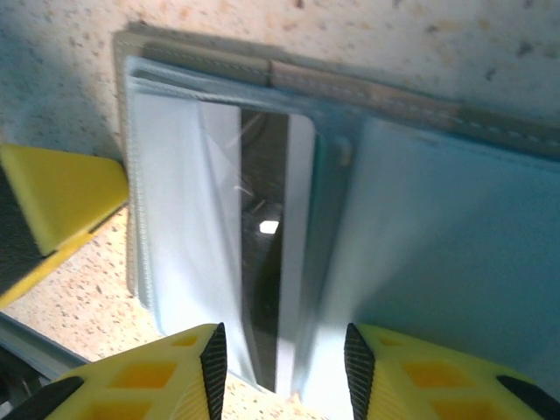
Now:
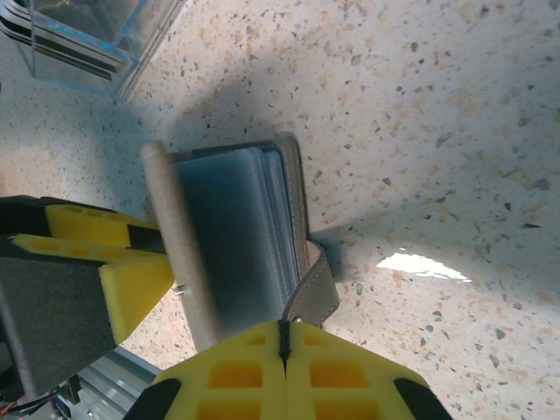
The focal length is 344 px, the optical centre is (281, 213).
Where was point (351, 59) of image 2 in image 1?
out of view
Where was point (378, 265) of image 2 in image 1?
out of view
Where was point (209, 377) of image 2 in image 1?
on the gripper
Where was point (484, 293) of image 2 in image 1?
out of view
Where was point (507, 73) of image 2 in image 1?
out of view
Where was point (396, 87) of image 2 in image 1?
out of view
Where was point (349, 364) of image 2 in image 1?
on the gripper
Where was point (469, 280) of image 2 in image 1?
out of view
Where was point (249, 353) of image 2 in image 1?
on the gripper
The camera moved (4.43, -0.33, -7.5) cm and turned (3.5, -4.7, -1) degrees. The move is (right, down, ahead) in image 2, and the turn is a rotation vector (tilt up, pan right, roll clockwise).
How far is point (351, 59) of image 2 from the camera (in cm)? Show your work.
Match in image 1: out of view, so can't triangulate
Estimated depth ≈ 10.9 cm
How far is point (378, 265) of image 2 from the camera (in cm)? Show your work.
Match in image 1: out of view, so can't triangulate
Estimated depth ≈ 12.3 cm
